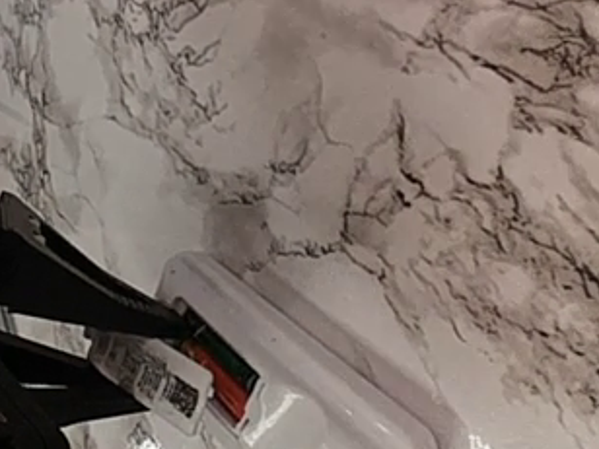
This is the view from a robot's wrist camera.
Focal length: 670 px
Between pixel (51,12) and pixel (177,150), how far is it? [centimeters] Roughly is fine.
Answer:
20
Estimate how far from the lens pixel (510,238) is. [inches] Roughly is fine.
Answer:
7
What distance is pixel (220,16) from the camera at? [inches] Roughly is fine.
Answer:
11
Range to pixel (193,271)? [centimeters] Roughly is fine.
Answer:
24
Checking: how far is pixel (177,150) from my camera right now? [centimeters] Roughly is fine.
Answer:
29
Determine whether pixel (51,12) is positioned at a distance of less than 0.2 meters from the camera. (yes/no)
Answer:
No
